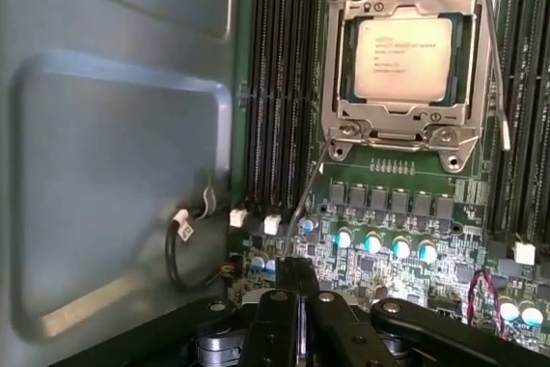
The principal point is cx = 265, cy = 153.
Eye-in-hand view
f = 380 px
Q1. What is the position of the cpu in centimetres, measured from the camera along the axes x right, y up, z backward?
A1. (6.4, 4.4, -17.8)

